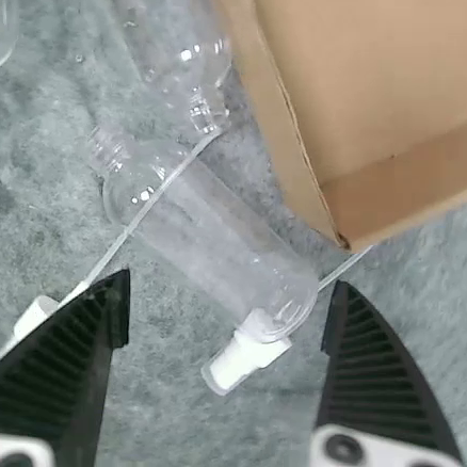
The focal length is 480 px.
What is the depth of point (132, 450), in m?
0.25
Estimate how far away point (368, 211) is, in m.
0.19
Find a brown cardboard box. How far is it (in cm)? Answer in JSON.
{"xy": [375, 61], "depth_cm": 21.3}
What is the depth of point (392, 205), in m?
0.19
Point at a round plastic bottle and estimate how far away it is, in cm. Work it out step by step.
Position in the image: (176, 41)
Opposite edges: (131, 54), (214, 17)
Size in pixels = sqrt((214 - 131)^2 + (54 - 17)^2) = 91 px
Real size: about 3.7 cm
Depth = focal length * real size / size in pixels = 480 * 3.7 / 91 = 19.5 cm
